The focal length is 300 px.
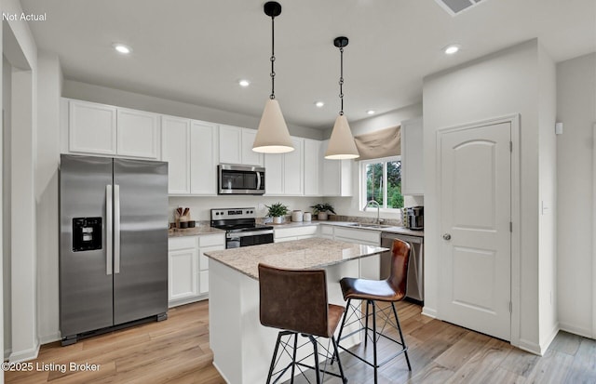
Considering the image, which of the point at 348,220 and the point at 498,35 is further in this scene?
the point at 348,220

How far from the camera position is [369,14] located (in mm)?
2143

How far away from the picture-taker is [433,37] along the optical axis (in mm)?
2447

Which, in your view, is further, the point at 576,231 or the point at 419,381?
the point at 576,231

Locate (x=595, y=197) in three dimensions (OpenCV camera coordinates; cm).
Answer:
(266, 5, 268)

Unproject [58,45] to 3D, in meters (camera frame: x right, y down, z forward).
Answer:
(-2.04, -1.25, 2.55)

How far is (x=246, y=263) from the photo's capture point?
201 centimetres

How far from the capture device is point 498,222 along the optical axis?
8.81 ft

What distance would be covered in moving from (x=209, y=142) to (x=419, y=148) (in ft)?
8.92

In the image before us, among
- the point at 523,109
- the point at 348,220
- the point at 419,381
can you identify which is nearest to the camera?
the point at 419,381

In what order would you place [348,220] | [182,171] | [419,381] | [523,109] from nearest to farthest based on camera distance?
[419,381] → [523,109] → [182,171] → [348,220]

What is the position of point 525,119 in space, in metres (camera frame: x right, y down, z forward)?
(1.92, -0.61, 2.53)

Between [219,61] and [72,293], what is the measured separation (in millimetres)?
2523

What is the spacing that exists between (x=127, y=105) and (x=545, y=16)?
13.8 ft

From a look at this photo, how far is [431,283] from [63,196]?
3664 mm

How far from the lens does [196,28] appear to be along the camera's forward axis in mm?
2316

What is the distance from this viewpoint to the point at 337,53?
272 cm

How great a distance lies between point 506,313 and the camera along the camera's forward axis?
2648 mm

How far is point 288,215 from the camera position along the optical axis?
523 centimetres

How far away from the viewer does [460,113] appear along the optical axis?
294 cm

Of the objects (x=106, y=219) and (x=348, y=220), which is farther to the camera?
(x=348, y=220)

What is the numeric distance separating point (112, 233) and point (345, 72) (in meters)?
2.81

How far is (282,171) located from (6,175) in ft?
10.5
